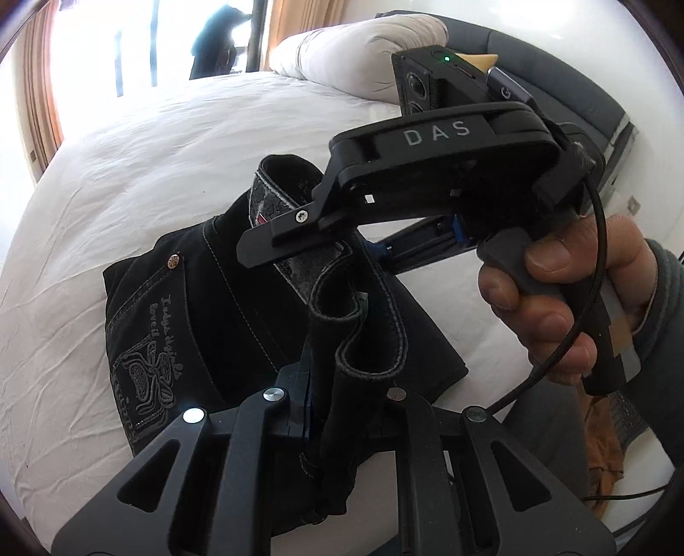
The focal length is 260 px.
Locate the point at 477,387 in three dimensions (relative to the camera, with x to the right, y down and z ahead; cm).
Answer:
(15.7, 11.9, 24.7)

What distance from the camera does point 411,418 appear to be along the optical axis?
2.67 inches

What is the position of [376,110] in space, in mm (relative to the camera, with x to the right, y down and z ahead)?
(150, -628, 839)

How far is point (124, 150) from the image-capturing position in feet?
1.448

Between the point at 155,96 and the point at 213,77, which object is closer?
the point at 155,96

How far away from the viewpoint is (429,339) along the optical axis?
25.6 cm

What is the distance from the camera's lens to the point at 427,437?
59 mm

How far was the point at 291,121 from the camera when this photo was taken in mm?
626

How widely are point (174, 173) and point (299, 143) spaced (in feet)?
0.902

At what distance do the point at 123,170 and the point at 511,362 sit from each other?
752mm

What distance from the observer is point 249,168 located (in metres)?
0.433

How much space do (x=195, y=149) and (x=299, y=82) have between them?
3.033 feet

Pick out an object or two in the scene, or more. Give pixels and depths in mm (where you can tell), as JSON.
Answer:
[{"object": "white pillow", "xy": [355, 48]}, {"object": "grey headboard", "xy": [555, 84]}, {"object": "white bed", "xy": [128, 171], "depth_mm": 383}]

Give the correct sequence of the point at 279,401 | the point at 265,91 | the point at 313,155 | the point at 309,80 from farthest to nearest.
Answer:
1. the point at 309,80
2. the point at 265,91
3. the point at 313,155
4. the point at 279,401

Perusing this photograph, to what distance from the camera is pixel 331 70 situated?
90.4 centimetres

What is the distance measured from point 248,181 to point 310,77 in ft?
3.476

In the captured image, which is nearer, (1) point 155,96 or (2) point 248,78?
(1) point 155,96

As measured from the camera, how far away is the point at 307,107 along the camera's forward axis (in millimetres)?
744
